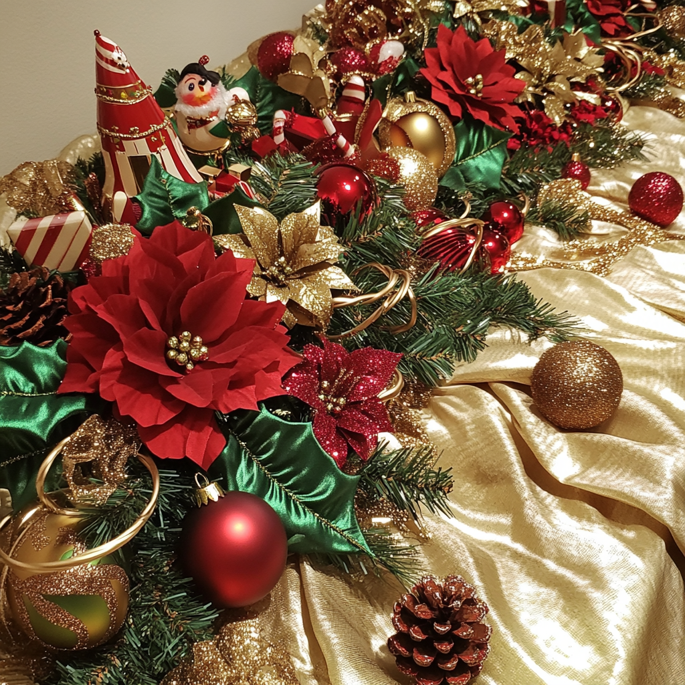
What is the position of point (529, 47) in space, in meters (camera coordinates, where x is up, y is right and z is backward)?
(0.46, 0.29, -1.01)

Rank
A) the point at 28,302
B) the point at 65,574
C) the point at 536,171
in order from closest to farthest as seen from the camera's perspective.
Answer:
the point at 65,574
the point at 28,302
the point at 536,171

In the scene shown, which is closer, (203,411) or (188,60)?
(203,411)

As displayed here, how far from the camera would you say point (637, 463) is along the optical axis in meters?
0.60

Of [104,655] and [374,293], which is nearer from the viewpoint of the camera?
[104,655]

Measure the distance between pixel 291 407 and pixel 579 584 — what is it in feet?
0.93

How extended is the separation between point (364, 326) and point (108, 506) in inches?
10.4

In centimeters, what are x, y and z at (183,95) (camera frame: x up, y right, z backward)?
(27, -17, -69)

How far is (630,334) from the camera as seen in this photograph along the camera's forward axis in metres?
0.77

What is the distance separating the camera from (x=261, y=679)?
44cm

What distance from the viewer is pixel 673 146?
113 cm

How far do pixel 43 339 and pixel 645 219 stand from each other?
0.87m

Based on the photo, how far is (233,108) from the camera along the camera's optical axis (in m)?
0.72

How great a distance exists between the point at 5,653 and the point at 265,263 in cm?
35

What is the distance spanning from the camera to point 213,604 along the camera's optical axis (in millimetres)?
468

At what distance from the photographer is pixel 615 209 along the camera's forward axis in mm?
1031

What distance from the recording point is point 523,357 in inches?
27.7

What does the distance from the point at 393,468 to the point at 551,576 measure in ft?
0.53

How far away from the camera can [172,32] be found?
41.8 inches

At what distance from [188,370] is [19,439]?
0.42 feet

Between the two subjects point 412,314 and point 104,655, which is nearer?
point 104,655

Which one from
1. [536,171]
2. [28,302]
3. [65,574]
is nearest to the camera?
[65,574]

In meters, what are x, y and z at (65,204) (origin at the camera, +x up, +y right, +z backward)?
(0.14, -0.28, -0.65)
